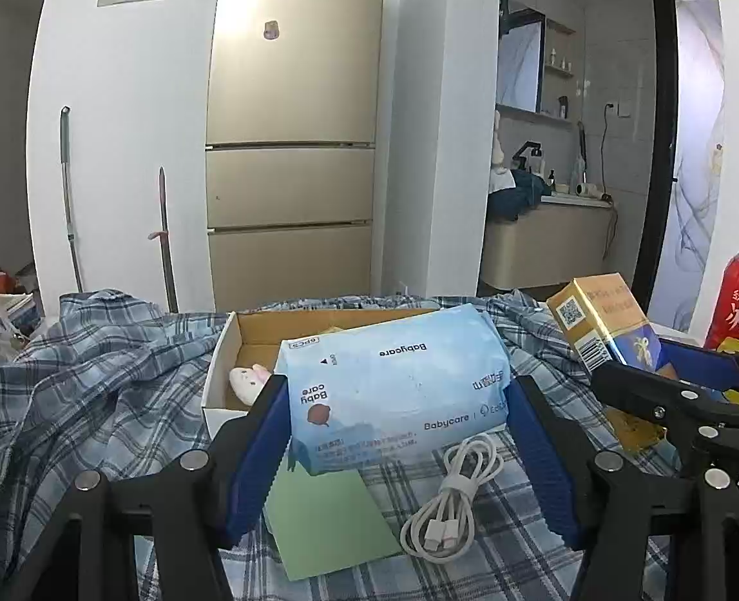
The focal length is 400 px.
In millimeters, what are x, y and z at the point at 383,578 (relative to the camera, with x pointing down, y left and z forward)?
(158, -4, 184)

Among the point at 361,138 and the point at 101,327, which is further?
the point at 361,138

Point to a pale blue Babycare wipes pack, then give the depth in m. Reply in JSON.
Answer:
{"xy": [395, 382], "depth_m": 0.112}

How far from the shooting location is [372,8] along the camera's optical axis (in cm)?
99.5

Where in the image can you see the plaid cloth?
(47,423)

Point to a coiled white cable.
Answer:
(453, 501)

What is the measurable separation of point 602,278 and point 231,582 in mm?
260

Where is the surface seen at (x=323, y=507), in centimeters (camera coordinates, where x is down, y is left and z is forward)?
(13.1, 3.1, 22.7)

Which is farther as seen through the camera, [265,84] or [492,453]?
[265,84]

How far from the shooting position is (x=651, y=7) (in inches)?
49.93

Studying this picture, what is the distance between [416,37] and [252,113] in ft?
2.691

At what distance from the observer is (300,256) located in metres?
1.228

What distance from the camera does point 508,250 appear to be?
156.0cm

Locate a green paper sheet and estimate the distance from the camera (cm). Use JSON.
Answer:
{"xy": [325, 514], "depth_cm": 22.2}

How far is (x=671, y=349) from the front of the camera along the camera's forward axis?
16.3 cm

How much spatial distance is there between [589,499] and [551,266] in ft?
5.927

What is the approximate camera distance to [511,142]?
1.865m

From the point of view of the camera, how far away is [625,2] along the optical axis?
140.4 centimetres

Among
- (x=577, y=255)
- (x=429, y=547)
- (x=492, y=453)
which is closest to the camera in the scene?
(x=429, y=547)

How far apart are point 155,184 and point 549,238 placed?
5.602 feet

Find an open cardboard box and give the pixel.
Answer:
(231, 359)

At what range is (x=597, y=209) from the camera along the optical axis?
5.329 feet
